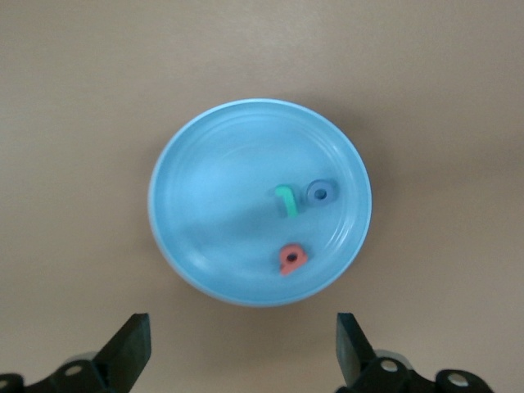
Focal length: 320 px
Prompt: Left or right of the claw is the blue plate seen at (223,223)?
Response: Left.

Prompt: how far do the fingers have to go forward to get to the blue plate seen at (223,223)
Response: 5.8 in.

